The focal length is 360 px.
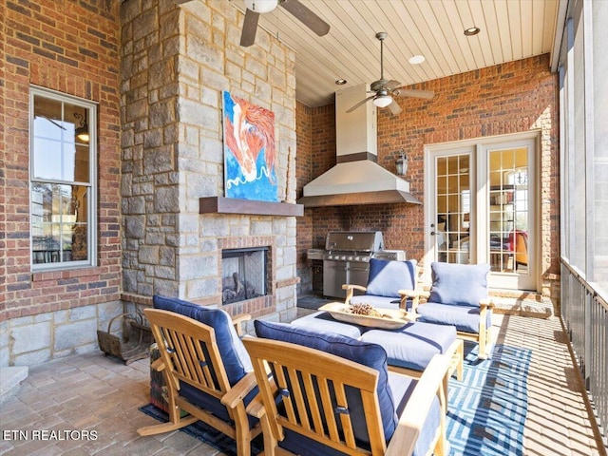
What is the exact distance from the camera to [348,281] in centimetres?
609

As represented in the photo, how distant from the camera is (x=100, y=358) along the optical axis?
3441mm

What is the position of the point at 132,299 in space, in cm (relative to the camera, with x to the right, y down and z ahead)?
(-183, 76, 378)

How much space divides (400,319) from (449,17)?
350cm

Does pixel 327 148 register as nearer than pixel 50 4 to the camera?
No

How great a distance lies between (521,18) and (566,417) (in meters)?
4.20

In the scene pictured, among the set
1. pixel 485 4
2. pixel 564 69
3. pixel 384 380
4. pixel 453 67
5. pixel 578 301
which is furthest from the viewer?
pixel 453 67

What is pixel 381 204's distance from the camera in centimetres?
646

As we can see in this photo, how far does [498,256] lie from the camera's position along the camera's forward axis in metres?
5.63

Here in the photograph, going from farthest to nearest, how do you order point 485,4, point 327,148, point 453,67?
1. point 327,148
2. point 453,67
3. point 485,4

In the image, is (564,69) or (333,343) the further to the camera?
(564,69)

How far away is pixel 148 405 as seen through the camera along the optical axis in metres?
2.53

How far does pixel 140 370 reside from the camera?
3.13 metres

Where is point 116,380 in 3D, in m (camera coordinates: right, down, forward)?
(-1.55, 1.26, 2.94)

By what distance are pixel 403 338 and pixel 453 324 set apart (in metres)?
1.03

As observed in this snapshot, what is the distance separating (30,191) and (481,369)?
4.41 meters

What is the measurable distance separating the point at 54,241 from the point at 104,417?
6.50ft

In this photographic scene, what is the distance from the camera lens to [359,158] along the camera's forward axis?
6254 millimetres

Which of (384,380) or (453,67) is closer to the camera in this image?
(384,380)

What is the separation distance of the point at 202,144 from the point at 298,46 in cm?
219

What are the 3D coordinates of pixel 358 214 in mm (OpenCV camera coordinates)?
(1033, -260, 6715)

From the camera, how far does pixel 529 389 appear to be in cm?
274

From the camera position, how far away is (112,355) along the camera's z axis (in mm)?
3434
